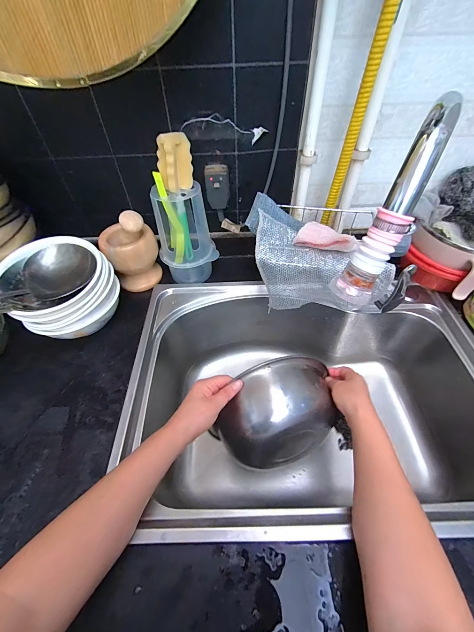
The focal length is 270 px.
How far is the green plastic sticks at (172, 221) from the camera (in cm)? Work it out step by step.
Endpoints: (158, 172), (182, 262)
Real size ≈ 16.9 cm
Apparent size = √((182 − 158)² + (262 − 172)²) = 93 px
Depth = focal length × real size / apparent size = 270 × 16.9 / 93 = 49.1 cm
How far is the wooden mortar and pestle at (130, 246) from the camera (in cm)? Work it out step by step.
Endpoints: (119, 215), (159, 282)
Real size ≈ 15.2 cm
Apparent size = √((159 − 119)² + (282 − 215)²) = 78 px
Depth = focal length × real size / apparent size = 270 × 15.2 / 78 = 52.6 cm
